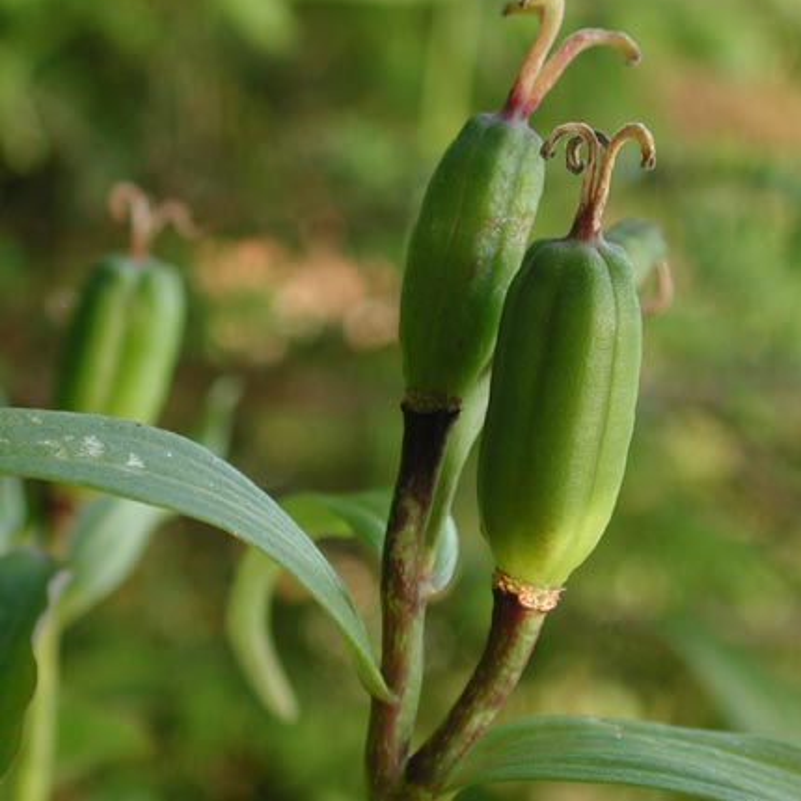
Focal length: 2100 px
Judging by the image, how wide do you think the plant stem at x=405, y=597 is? It measures about 0.004 m.
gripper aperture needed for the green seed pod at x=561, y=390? Something like 0.012 m.
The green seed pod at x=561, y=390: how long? Approximately 0.040 m.
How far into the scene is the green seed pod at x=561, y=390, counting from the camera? 0.178 m from the camera.
